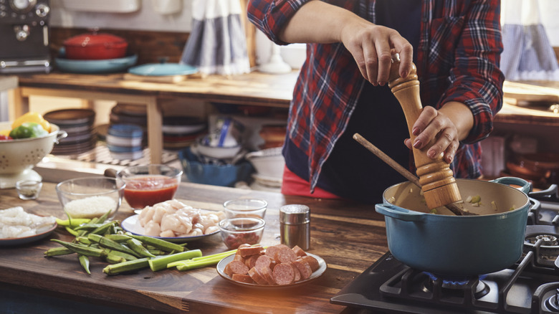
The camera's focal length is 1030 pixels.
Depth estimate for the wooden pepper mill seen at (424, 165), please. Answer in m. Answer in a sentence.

The distance from the camera to the wooden pepper mill seen at (424, 165) is 1.804 meters.

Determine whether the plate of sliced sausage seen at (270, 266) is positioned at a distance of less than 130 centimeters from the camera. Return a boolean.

false

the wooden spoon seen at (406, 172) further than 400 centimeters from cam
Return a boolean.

false

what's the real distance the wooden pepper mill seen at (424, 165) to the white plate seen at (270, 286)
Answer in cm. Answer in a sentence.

The white plate seen at (270, 286) lies at a distance from the wooden pepper mill seen at (424, 165) of about 34.4 centimeters.

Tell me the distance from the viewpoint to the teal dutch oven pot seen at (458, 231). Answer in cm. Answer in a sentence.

Measured from the camera, the teal dutch oven pot seen at (458, 231) is 166.9 centimeters away.

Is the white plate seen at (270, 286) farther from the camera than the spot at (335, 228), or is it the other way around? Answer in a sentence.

Between the spot at (335, 228) and the white plate seen at (270, 286), the one that lies farther from the camera is the spot at (335, 228).

